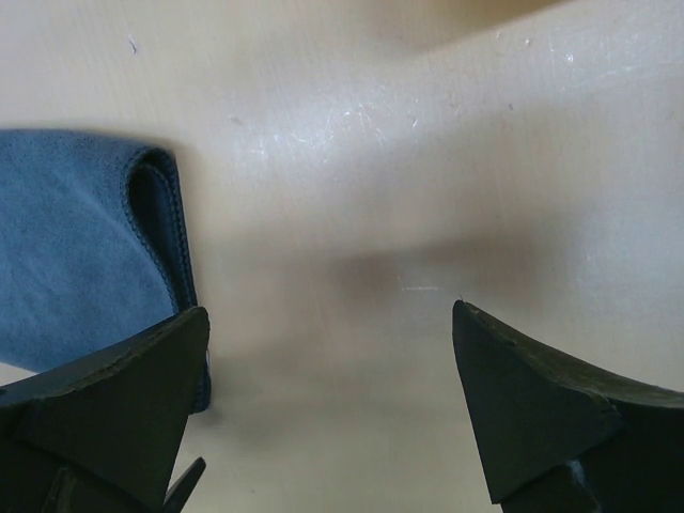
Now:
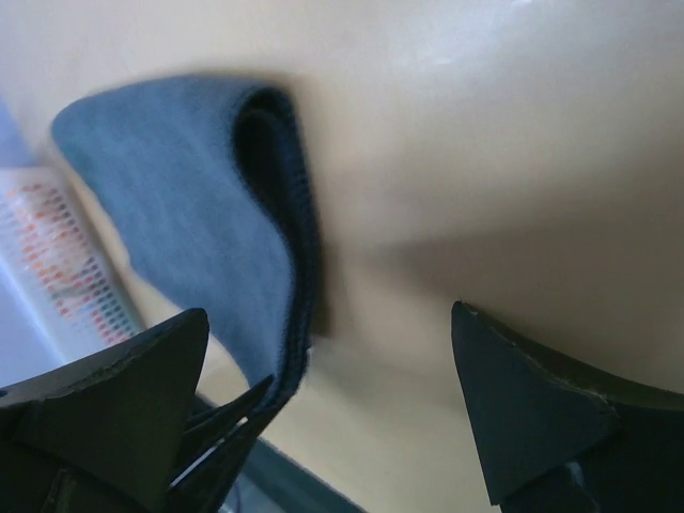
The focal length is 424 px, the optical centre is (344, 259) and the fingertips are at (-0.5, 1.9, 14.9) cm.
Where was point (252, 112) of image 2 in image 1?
[145, 167]
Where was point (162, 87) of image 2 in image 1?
[44, 136]
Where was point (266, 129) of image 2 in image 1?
[151, 185]
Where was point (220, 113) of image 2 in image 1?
[116, 164]
